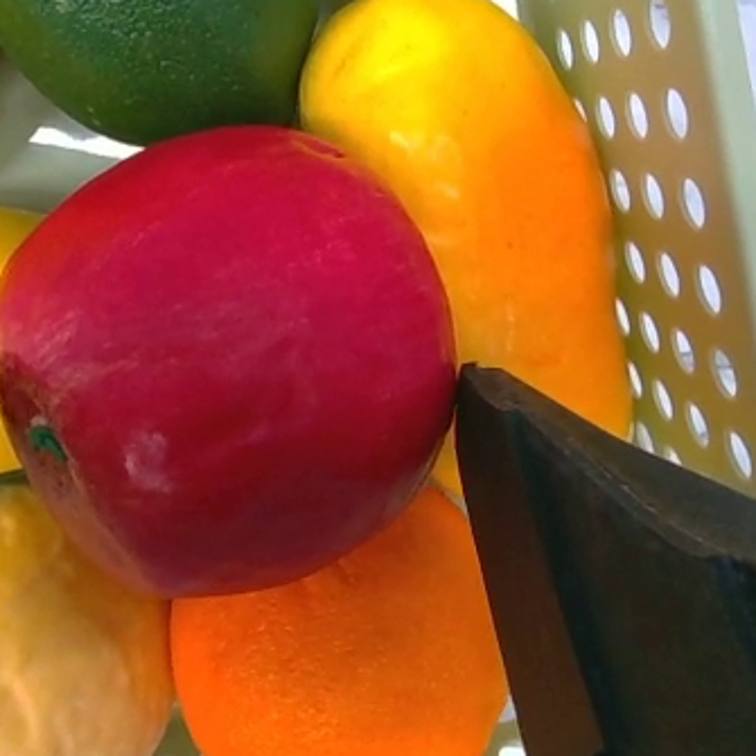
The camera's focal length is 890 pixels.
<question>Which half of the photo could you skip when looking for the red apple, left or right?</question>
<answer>Right</answer>
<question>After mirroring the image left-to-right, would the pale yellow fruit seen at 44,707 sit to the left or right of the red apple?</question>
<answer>Right</answer>
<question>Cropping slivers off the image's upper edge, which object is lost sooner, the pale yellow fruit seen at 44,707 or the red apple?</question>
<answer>The red apple</answer>
